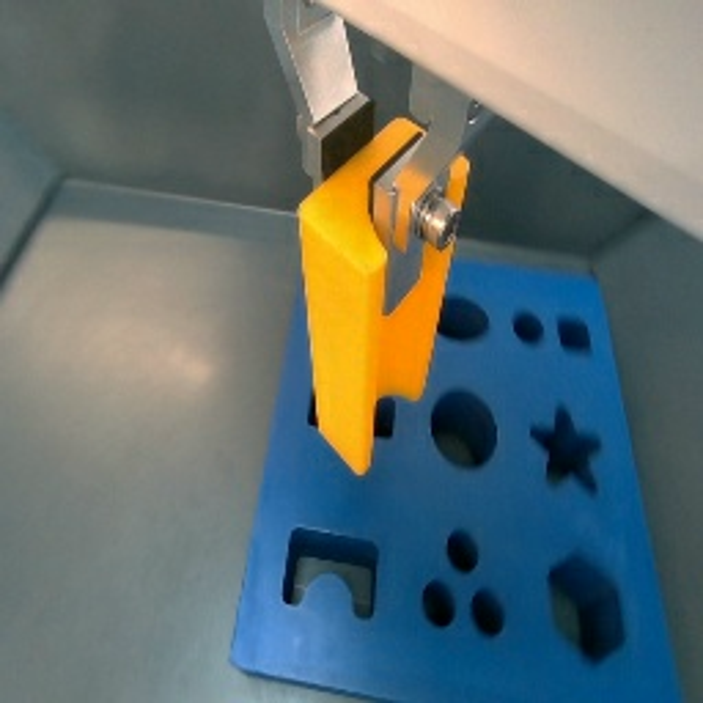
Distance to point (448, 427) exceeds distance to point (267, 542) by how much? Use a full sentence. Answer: The distance from the camera to point (448, 427) exceeds that to point (267, 542) by 7.7 centimetres.
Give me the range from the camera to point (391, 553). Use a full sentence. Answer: From the viewpoint of this photo, point (391, 553) is 24.0 centimetres away.
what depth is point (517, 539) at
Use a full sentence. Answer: The camera sees point (517, 539) at a depth of 24.4 centimetres.
